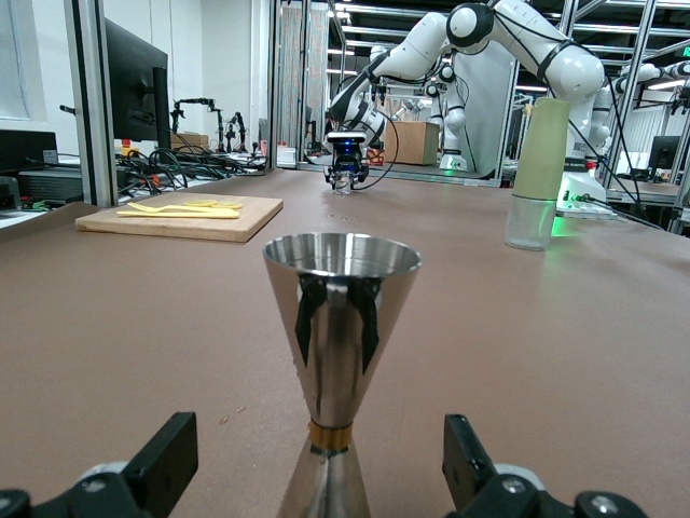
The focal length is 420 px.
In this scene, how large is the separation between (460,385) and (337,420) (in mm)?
164

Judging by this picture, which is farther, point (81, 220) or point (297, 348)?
point (81, 220)

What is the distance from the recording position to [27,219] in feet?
2.152

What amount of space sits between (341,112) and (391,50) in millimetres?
226

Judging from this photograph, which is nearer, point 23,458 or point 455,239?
point 23,458

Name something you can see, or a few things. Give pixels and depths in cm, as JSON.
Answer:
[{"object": "steel jigger", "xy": [340, 356], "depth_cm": 11.7}]

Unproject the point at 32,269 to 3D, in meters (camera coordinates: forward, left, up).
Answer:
(0.423, 0.323, -0.006)

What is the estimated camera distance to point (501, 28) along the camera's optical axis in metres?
1.038

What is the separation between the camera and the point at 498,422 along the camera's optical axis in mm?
240

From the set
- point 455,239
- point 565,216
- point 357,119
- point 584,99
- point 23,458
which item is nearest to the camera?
point 23,458

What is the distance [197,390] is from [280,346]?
73 millimetres

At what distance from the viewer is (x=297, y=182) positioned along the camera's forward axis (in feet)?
4.647

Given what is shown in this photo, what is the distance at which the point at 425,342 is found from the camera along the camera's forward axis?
0.331 m

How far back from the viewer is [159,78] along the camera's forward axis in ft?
4.407

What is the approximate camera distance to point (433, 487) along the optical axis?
191mm

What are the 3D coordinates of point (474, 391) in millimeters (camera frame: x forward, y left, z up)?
(269, -82, -83)

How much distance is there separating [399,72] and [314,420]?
123.5 centimetres

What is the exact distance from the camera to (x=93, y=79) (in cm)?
64.8
